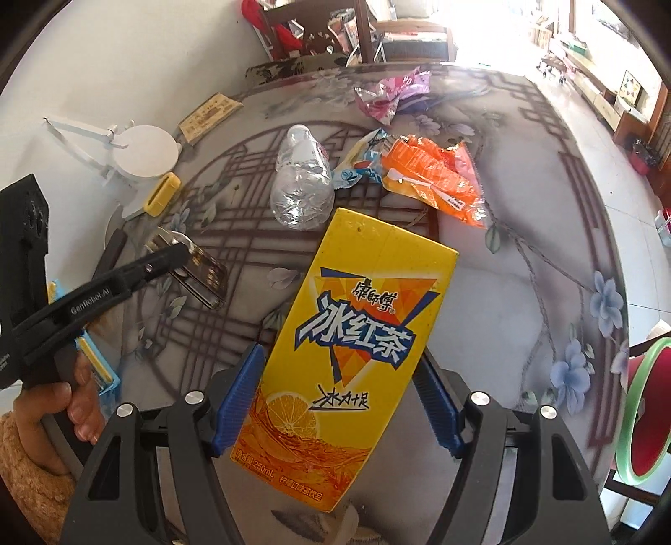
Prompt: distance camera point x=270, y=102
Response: 0.427 m

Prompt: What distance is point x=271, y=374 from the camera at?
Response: 0.102 m

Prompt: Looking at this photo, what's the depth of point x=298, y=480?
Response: 0.088 m

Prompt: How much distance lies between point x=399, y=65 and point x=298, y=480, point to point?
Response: 0.623 m

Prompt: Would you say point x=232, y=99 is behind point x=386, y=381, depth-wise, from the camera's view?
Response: Yes

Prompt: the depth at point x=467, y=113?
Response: 0.275 m

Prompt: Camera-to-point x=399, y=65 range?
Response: 0.375 m

